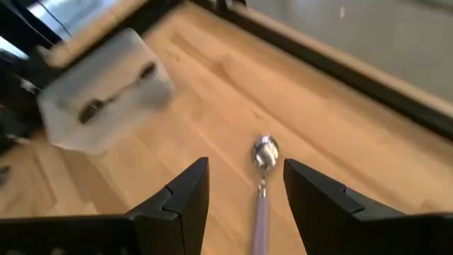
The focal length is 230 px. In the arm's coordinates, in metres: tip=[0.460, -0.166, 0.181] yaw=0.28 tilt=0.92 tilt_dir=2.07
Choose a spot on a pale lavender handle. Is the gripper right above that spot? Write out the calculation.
Pale lavender handle: at (262, 217)
Going straight down, the gripper lands at: (284, 221)
Offset right in the image ≈ -0.024 m
Offset up in the image ≈ 0.006 m
Image right, in the arm's axes = (cos(yaw), sin(yaw)) = (cos(0.28), sin(0.28)) = (0.961, 0.276)
Image up, in the arm's axes = (-sin(yaw), cos(yaw)) = (-0.276, 0.961)
Move = offset right · image right + offset up · image up = -0.024 · (0.961, 0.276) + 0.006 · (-0.276, 0.961) = (-0.025, -0.001) m
New position = tip + move = (0.460, -0.166) + (-0.025, -0.001) = (0.435, -0.167) m
Length of the move = √((-0.025)² + (-0.001)²) = 0.025 m
Lined up (within 0.02 m)? 0.025 ≥ 0.02, so no
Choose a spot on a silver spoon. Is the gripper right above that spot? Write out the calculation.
Silver spoon: at (265, 149)
Going straight down, the gripper lands at: (284, 221)
Offset right in the image ≈ -0.013 m
Offset up in the image ≈ 0.087 m
Image right, in the arm's axes = (cos(yaw), sin(yaw)) = (cos(0.28), sin(0.28)) = (0.961, 0.276)
Image up, in the arm's axes = (-sin(yaw), cos(yaw)) = (-0.276, 0.961)
Move = offset right · image right + offset up · image up = -0.013 · (0.961, 0.276) + 0.087 · (-0.276, 0.961) = (-0.037, 0.080) m
New position = tip + move = (0.460, -0.166) + (-0.037, 0.080) = (0.423, -0.086) m
Length of the move = √((-0.037)² + 0.080²) = 0.088 m
Lined up (within 0.02 m)? 0.088 ≥ 0.02, so no
